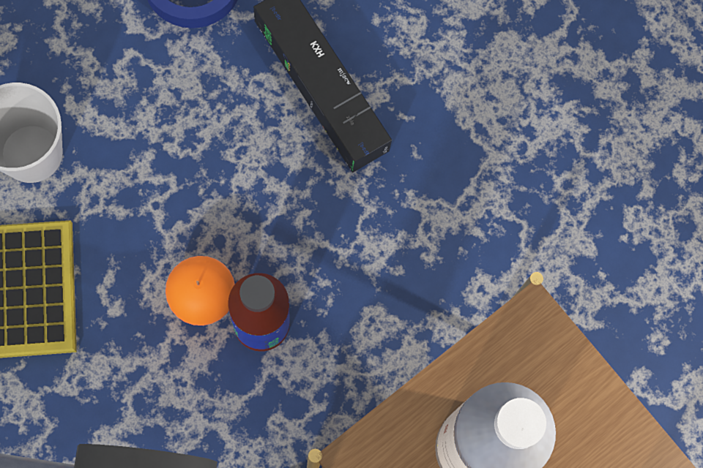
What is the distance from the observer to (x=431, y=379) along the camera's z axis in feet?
3.312

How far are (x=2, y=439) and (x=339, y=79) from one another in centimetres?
47.9

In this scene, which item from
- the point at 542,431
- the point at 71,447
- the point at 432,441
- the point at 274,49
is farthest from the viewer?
the point at 274,49

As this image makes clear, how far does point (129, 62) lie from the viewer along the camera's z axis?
1357 mm

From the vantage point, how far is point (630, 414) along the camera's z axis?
1009 mm

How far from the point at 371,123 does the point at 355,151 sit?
0.034 metres

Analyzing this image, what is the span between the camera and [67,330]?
1275 mm

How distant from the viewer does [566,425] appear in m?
1.005

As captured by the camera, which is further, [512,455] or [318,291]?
[318,291]

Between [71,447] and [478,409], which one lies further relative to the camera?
[71,447]

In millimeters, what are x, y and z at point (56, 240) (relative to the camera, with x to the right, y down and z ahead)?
(-289, 7, 1292)

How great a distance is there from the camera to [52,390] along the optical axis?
127.4cm

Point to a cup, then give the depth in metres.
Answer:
[28,133], 1.330 metres

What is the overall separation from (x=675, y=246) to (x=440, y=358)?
420 millimetres

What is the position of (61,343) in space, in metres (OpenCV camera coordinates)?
(-0.279, 0.105, 1.271)

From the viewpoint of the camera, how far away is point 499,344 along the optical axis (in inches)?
40.08

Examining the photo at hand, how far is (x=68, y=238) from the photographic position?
129.6 cm

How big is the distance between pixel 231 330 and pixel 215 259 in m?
0.075
